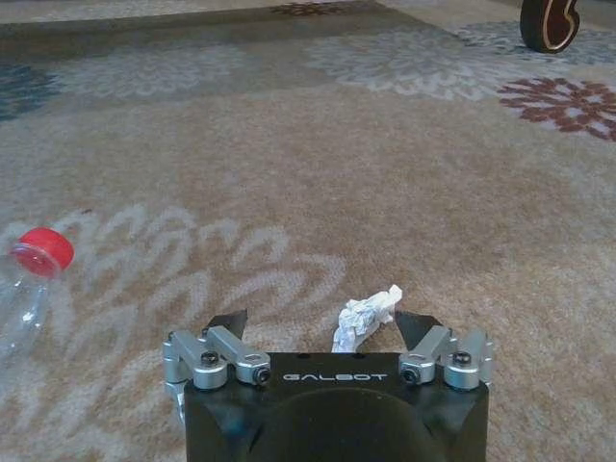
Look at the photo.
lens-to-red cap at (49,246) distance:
239 mm
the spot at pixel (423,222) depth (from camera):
318 mm
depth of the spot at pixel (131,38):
827 mm
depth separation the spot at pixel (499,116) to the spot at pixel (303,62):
191 mm
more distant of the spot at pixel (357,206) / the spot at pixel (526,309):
The spot at pixel (357,206)
